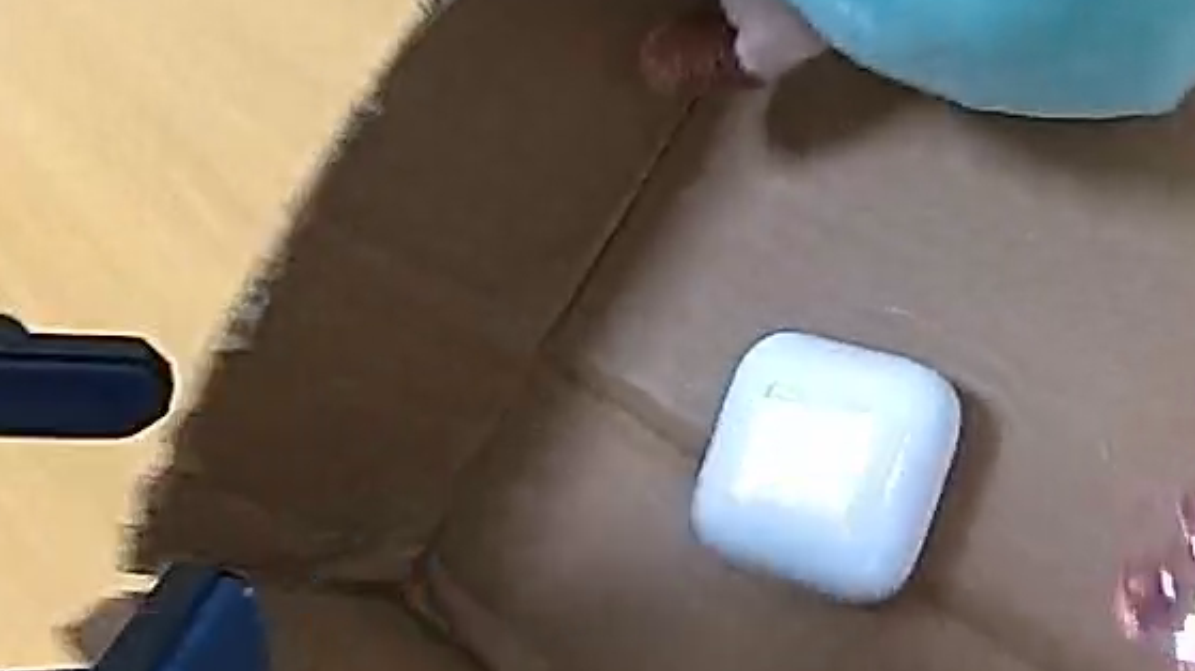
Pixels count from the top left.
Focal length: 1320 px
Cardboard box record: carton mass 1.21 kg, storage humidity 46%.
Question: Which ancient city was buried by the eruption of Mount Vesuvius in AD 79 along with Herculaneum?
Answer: Pompeii was buried by the eruption along with Herculaneum.

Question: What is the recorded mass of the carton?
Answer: The carton's recorded mass is 1.21 kg.

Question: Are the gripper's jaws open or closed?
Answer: Open, jaws apart

Question: Tell me how wide the white rounded earbud case located at column 826, row 462 is. Tell me briefly.
Answer: Just about 0.047 m.

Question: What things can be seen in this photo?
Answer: There is a cardboard box holding a glossy white rounded case, part of a teal object, a reddish and pale pink item and a shiny pink item, with dark blue gripper tips at the left and a light tan surface outside the box.

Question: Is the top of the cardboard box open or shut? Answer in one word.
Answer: Open

